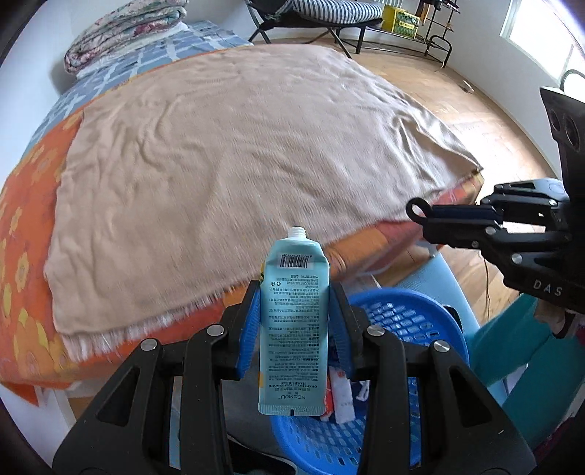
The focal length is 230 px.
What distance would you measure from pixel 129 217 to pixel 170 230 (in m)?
0.056

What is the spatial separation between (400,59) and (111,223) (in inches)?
91.06

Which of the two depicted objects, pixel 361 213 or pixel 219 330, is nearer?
pixel 219 330

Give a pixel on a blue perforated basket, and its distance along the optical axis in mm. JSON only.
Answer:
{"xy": [402, 319], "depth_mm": 287}

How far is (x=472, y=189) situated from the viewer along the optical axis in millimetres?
276

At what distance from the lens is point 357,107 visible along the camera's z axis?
29.6cm

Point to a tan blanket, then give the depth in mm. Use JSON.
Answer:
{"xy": [239, 145], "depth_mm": 233}

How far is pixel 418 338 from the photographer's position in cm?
28.0

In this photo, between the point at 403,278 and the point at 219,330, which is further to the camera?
the point at 403,278

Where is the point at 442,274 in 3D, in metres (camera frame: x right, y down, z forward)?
(0.404, 0.103, 0.509)

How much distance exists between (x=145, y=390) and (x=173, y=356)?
0.073 feet

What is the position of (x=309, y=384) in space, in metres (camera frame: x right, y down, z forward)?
(0.008, 0.073, 0.095)

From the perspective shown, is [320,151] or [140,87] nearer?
[320,151]

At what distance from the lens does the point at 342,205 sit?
215 millimetres

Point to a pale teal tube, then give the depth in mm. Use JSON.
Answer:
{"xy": [292, 329], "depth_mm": 105}

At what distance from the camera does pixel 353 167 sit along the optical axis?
0.235m

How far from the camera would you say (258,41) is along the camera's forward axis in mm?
1226

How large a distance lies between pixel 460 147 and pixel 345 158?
25.1 centimetres

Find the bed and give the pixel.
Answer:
(34, 292)

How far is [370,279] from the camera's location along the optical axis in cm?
49.6

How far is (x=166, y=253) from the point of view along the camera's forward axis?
0.177 m
